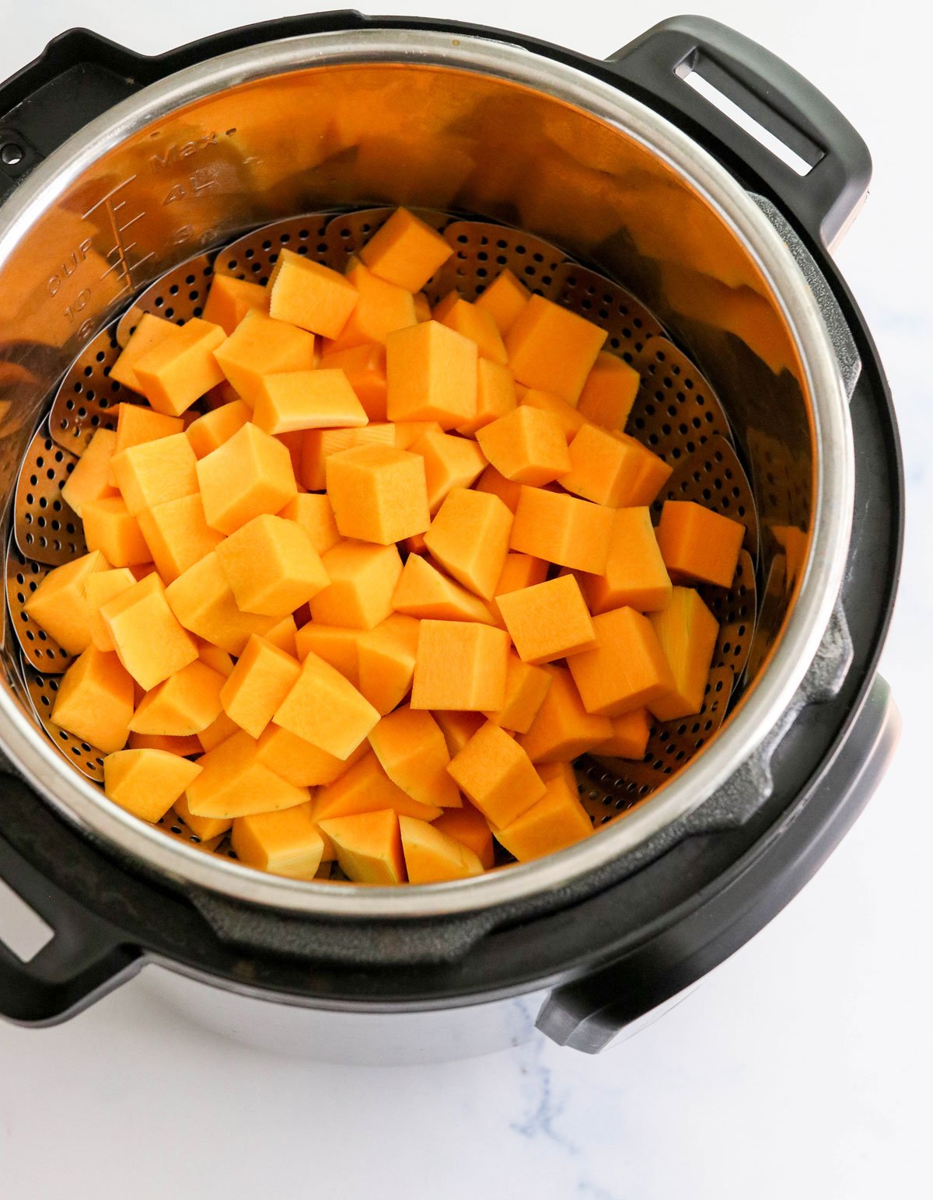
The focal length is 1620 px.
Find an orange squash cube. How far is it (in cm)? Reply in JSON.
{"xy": [685, 653], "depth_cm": 46.2}
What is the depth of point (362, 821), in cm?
44.5
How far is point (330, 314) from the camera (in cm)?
48.4
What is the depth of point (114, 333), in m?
0.483
